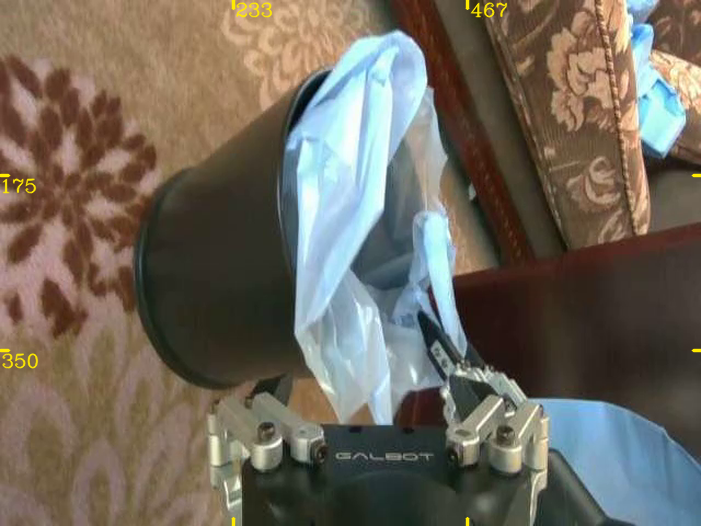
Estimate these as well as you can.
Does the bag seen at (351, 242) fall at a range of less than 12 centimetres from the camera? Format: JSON {"value": false}
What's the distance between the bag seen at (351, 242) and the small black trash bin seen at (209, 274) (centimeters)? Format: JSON {"value_cm": 15.2}
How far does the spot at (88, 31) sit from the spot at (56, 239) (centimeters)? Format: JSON {"value_cm": 18.3}
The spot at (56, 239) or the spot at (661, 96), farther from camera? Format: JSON {"value": "spot at (661, 96)"}
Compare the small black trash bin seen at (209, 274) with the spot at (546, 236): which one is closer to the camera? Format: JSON {"value": "small black trash bin seen at (209, 274)"}
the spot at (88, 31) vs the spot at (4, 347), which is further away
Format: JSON {"value": "spot at (88, 31)"}
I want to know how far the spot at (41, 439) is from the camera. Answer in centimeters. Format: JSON {"value_cm": 33.2}
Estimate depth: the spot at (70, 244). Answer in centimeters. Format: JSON {"value_cm": 37.0}
